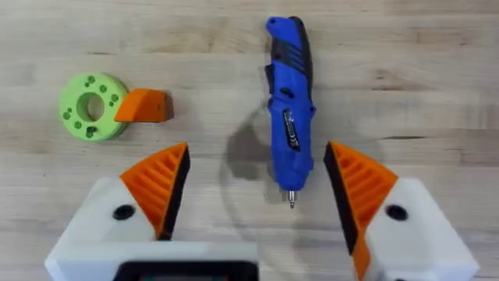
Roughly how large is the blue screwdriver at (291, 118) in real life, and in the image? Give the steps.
Physical span ≈ 19.9 cm
Edges: (285, 17), (297, 191)
Span in pixels = √((297 - 285)² + (191 - 17)²) = 174 px
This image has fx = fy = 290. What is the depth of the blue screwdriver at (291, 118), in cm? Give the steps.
Depth = focal length · physical span / span in pixels = 290 · 19.9 / 174 = 33.2 cm
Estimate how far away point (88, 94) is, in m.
0.37
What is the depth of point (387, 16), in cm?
35.0
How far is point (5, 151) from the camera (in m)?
0.39
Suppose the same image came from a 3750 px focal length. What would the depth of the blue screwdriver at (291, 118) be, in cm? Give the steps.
Depth = focal length · physical span / span in pixels = 3750 · 19.9 / 174 = 428.9 cm
